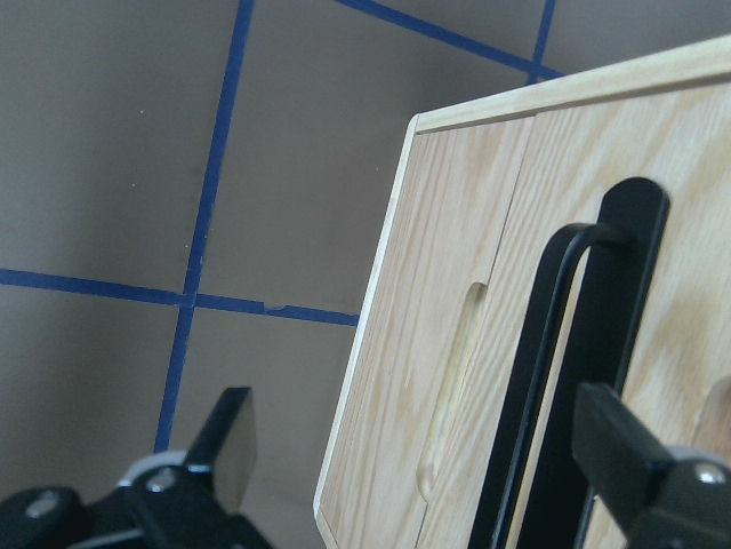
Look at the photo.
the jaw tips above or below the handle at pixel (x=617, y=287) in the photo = below
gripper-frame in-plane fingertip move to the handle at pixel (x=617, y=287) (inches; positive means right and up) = +2.9, +1.0
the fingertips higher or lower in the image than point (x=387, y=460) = higher
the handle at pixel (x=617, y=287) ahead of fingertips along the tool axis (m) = 0.038
